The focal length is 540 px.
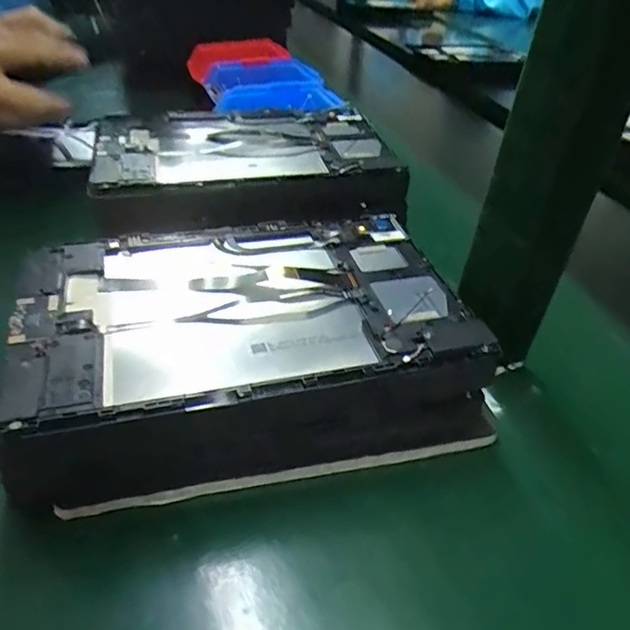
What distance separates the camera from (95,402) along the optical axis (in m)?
0.235

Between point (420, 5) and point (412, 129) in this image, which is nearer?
point (412, 129)

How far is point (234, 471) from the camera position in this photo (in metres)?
0.280

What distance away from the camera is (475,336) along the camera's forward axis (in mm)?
284

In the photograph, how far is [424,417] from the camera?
29.6 cm

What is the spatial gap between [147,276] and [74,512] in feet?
0.428

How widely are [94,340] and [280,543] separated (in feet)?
0.511

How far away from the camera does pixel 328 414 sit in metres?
0.272

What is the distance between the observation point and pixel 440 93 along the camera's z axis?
1177 millimetres

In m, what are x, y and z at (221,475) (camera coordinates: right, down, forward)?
(-0.048, 0.082, 0.279)

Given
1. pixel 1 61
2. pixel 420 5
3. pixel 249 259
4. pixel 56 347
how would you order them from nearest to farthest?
pixel 56 347
pixel 249 259
pixel 1 61
pixel 420 5

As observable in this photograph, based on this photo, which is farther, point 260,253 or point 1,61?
point 1,61

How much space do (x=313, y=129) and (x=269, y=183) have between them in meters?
0.131

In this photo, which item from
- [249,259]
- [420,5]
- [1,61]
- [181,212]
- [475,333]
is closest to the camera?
[475,333]

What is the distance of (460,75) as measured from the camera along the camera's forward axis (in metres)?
1.151

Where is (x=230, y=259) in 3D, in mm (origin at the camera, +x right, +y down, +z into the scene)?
(-51, -34, 332)

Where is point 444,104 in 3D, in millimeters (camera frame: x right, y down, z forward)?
(290, -471, 1216)

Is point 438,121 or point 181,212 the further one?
point 438,121

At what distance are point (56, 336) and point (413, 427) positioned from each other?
0.190 m

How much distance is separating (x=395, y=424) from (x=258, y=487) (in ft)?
0.264

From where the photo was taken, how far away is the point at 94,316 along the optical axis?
27.9 centimetres

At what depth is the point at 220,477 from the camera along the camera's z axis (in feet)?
0.917

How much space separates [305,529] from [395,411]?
0.092 metres
